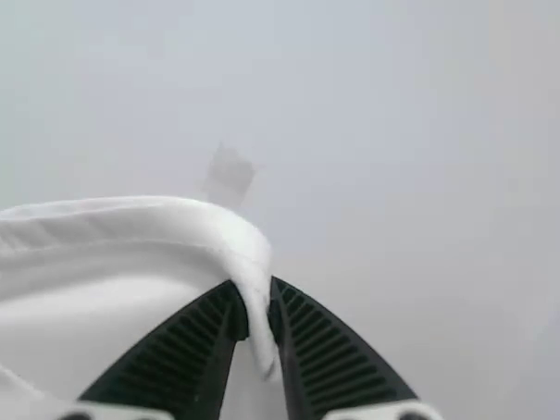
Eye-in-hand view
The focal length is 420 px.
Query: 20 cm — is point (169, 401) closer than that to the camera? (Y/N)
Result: Y
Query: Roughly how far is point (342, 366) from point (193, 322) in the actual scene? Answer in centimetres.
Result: 3.8 cm
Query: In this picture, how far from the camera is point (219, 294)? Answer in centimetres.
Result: 11.7 cm
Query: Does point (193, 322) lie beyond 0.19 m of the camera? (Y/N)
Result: N
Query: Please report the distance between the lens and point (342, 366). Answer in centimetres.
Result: 9.1 cm
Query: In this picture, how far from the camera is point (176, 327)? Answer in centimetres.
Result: 10.0 cm
